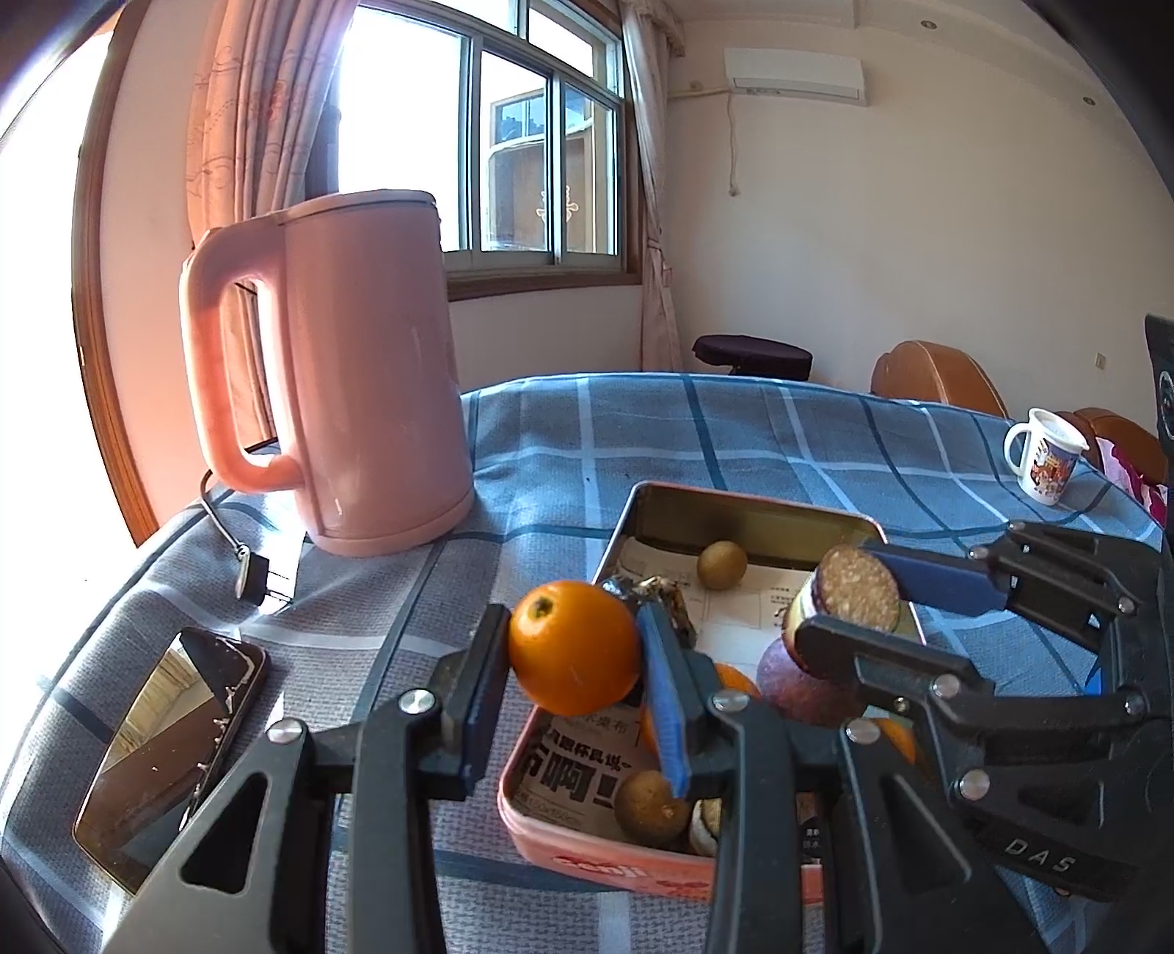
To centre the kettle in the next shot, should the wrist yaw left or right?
left
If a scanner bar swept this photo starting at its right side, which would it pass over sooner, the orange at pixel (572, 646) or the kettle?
the orange
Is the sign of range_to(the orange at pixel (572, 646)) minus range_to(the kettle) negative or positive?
negative
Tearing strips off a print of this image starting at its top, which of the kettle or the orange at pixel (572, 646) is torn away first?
the kettle
